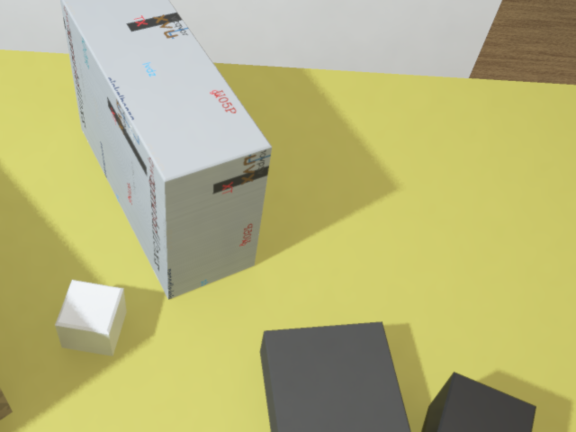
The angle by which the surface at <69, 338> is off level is 90 degrees.
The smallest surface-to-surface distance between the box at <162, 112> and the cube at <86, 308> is 0.02 m.
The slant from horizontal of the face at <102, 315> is 0 degrees.
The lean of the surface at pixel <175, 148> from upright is 90 degrees.
